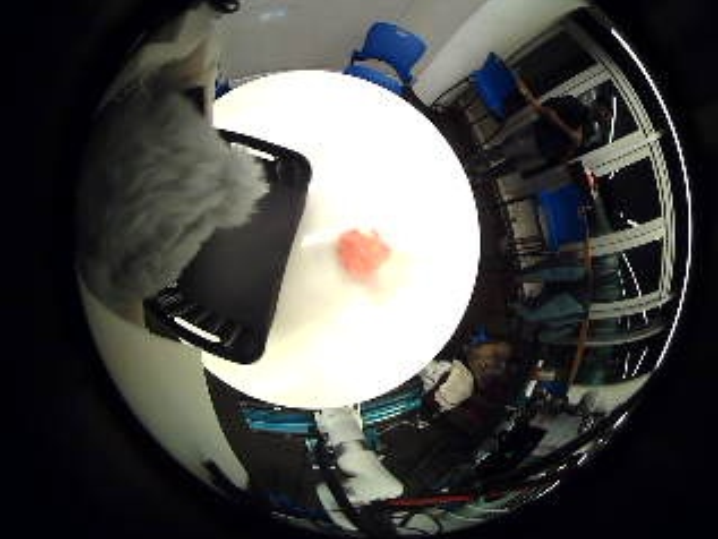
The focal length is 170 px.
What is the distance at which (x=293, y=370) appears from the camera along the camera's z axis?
37.2 centimetres

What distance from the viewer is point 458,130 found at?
5.036 ft

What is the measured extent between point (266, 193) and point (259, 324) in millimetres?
292

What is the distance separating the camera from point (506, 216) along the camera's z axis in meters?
1.661

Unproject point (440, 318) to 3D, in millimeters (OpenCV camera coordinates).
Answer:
(239, 157, 478)

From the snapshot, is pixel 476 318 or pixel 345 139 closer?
pixel 345 139

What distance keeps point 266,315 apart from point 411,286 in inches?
13.63

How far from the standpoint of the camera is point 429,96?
1.149m

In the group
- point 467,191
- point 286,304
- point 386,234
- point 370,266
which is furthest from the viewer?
point 467,191

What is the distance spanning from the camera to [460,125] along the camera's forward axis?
155.7 cm

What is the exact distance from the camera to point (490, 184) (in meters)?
1.703

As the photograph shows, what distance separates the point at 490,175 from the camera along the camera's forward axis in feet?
4.304

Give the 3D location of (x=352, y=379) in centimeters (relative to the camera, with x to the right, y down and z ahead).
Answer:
(-2.4, 28.5, 41.0)

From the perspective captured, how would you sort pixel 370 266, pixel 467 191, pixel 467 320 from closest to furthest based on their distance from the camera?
pixel 370 266, pixel 467 191, pixel 467 320

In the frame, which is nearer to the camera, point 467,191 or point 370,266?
point 370,266

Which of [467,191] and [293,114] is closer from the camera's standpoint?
[293,114]

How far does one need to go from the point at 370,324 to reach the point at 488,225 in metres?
2.066

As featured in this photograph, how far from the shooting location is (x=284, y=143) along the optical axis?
34.1cm

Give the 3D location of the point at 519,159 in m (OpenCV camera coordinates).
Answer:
(1.384, -0.865, 0.824)

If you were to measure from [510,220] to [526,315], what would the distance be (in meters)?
1.470

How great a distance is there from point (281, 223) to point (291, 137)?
0.783 ft

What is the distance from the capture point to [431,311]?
468 millimetres

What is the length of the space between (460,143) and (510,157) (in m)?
0.948
